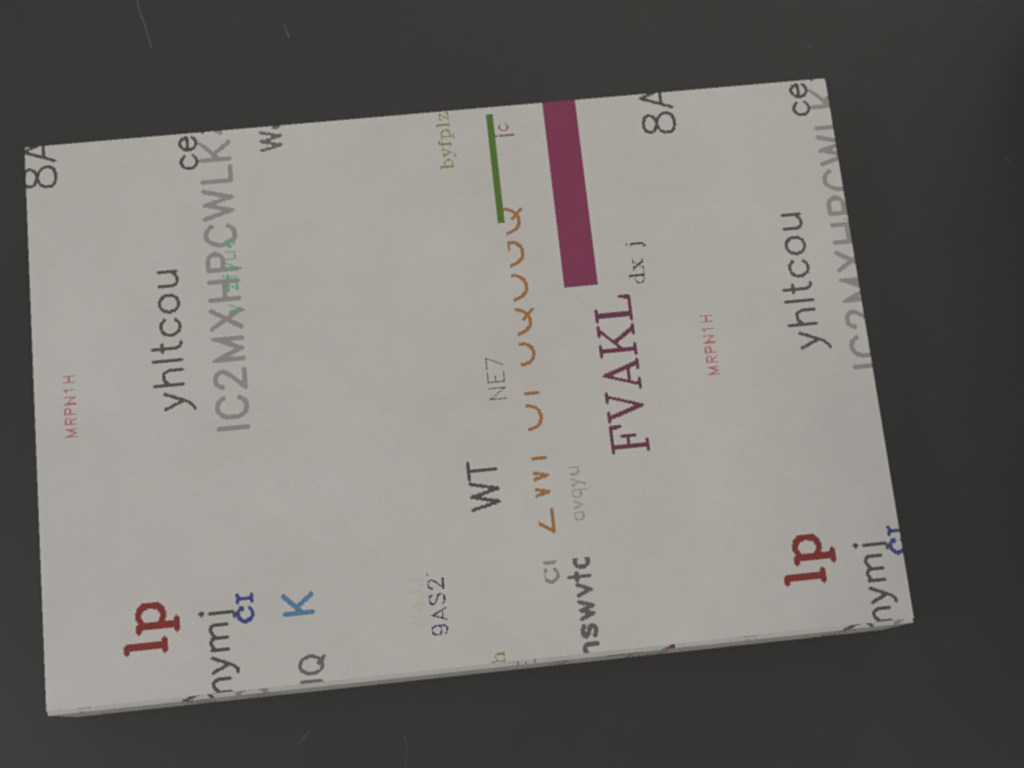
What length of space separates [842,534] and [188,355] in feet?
0.557

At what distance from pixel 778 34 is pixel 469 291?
0.128 m

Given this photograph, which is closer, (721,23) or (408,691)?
(408,691)

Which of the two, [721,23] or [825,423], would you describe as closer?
[825,423]

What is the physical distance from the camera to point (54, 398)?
1.234 feet

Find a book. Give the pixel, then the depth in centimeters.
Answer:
(451,397), 38.0 centimeters

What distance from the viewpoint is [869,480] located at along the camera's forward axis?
379 mm

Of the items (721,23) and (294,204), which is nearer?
(294,204)

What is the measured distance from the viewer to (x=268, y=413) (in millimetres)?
377

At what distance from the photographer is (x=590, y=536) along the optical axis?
0.373 meters

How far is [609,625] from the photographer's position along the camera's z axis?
36.8cm

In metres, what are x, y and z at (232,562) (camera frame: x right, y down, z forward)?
(-0.068, 0.044, 0.369)

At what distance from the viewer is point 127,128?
1.390ft

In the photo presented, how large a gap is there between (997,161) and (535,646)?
19.5 cm

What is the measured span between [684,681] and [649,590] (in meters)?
0.038

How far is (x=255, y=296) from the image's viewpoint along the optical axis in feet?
1.259

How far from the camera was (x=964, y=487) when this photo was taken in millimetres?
409

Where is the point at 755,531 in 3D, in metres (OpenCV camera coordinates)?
(0.061, 0.037, 0.375)
